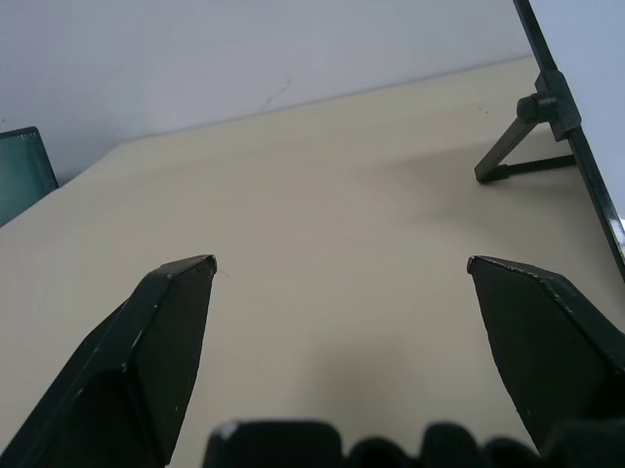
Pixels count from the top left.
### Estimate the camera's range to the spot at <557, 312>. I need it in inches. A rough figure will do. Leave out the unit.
3

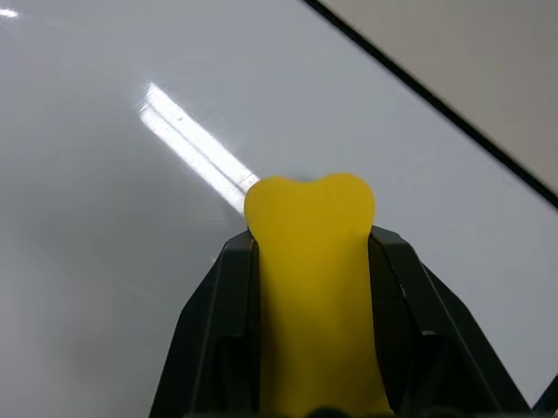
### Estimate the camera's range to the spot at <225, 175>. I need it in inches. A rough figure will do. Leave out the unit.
5

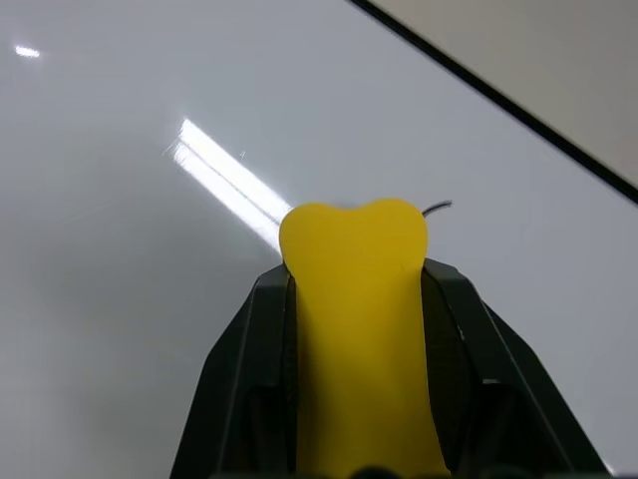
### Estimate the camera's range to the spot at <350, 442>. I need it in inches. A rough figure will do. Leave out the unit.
3

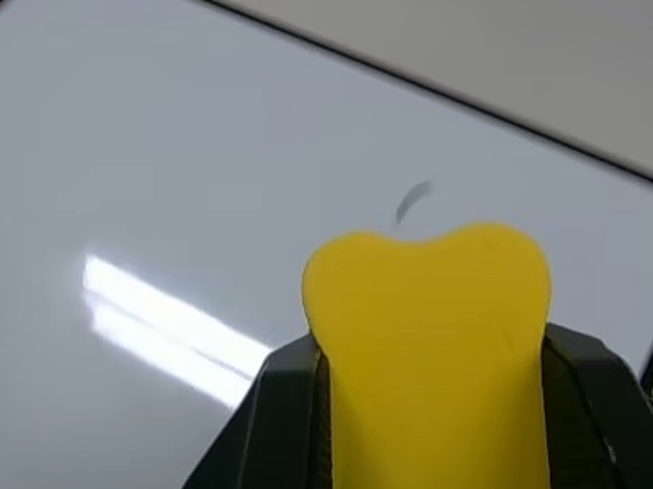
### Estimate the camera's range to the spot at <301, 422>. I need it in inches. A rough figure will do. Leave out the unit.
3

